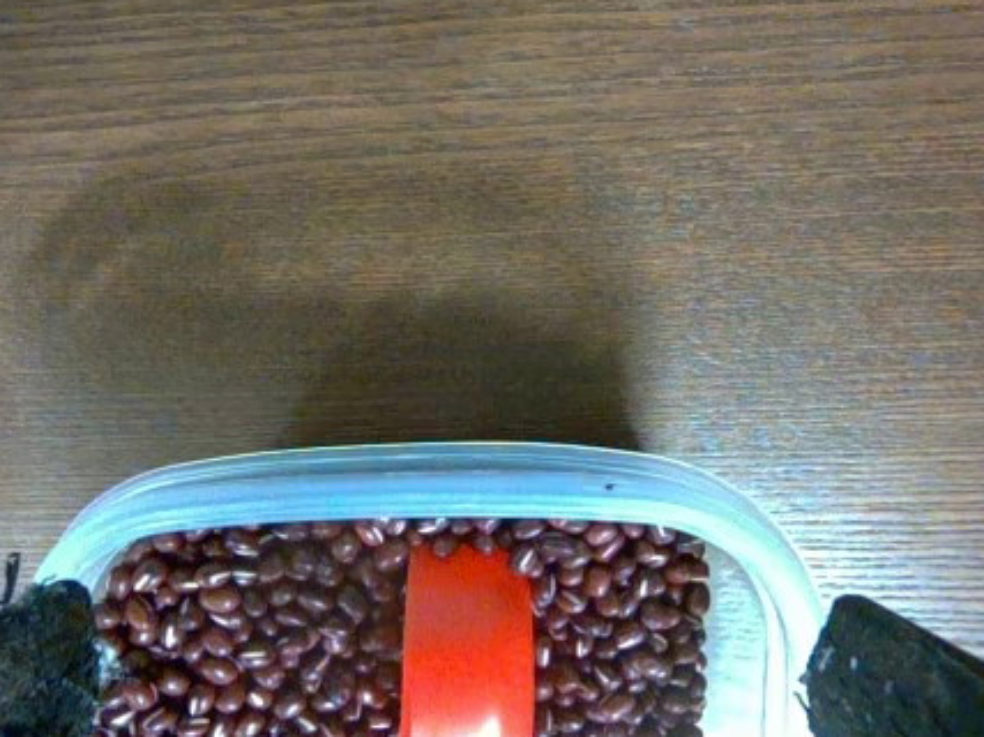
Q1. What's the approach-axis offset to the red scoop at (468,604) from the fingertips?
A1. 54 mm

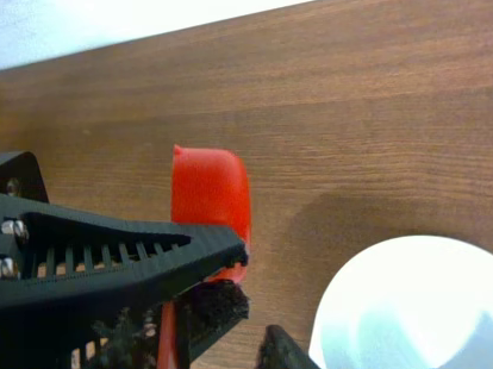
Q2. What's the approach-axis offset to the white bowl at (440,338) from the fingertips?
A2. 117 mm

